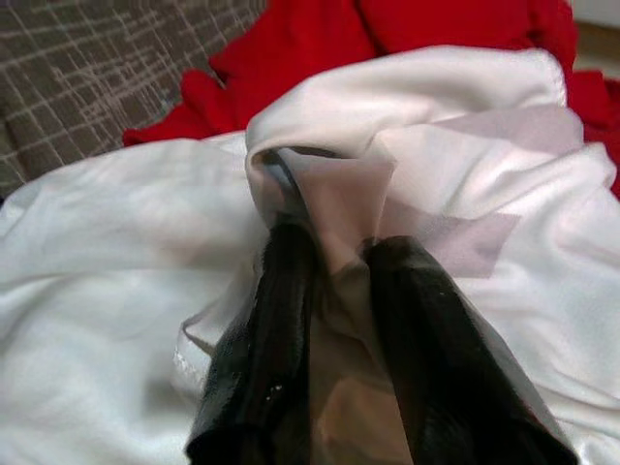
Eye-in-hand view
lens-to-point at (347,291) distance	84 mm
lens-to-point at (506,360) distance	60 mm
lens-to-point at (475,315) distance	64 mm
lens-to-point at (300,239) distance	81 mm
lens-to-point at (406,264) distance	75 mm
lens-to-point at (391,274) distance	75 mm
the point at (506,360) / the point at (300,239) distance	42 mm
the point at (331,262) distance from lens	84 mm
